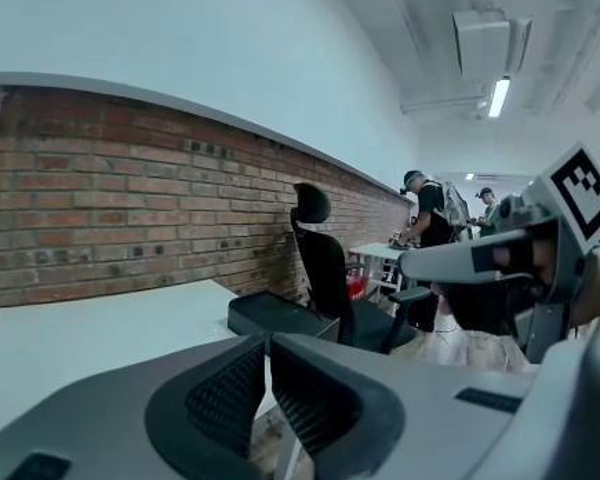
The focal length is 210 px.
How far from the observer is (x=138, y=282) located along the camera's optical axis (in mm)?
598

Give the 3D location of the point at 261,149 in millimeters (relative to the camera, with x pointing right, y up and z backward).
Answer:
(-185, 457, -981)

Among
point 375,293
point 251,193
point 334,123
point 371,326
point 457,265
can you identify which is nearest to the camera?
point 457,265

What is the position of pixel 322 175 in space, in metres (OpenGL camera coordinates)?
(0.162, 0.450, -1.440)

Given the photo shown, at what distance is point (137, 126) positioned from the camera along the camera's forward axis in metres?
0.519

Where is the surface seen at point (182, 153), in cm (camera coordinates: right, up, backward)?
(-43.6, 33.1, -67.2)

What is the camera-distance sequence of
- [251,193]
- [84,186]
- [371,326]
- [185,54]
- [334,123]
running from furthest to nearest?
1. [334,123]
2. [371,326]
3. [251,193]
4. [185,54]
5. [84,186]

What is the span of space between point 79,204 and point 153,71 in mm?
476

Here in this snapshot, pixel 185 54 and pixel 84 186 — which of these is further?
pixel 185 54

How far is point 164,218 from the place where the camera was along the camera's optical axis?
0.656m

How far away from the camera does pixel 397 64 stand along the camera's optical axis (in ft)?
7.284

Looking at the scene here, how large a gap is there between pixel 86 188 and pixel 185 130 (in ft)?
1.377

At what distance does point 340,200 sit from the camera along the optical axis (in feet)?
5.539

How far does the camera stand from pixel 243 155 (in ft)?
2.952

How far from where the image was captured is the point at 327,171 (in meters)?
1.494

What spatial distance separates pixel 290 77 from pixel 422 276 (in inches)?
44.18

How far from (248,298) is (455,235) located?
1.918m

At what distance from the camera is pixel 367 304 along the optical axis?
142.2 centimetres

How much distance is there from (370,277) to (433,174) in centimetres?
357.2

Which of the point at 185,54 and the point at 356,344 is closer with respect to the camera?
the point at 185,54

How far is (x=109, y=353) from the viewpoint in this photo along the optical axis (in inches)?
11.82

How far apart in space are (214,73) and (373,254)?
1.721 meters
